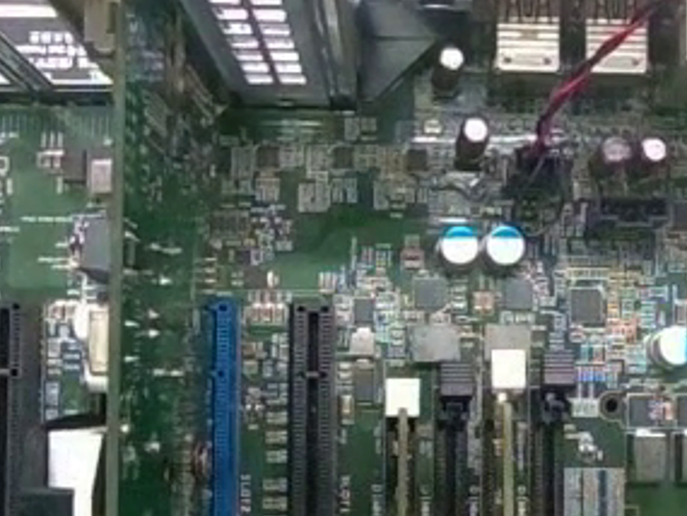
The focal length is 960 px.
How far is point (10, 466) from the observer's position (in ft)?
0.644

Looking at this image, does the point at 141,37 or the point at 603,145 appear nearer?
the point at 141,37

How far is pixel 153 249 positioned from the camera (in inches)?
5.82

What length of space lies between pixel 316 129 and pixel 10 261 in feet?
0.229

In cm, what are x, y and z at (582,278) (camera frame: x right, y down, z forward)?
(5.1, 0.4, 20.1)

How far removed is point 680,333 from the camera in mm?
189

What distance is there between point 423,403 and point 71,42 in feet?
0.314

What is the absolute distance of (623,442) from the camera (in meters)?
0.195

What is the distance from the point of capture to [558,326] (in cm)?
20.0

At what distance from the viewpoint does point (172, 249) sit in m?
0.159

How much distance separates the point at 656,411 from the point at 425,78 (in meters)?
0.087

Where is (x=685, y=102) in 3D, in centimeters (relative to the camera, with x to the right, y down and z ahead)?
(7.3, -3.3, 20.0)

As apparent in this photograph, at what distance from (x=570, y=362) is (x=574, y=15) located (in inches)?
2.79

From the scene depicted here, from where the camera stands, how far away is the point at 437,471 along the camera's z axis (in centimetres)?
19.4

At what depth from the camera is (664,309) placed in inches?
7.83

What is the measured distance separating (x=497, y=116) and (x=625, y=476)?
8.1 cm

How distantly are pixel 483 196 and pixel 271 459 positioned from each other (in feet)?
0.234

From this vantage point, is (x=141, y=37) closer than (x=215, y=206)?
Yes

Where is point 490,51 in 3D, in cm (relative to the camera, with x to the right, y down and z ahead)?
(3.1, -4.3, 20.4)

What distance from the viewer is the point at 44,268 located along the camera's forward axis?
0.208 meters
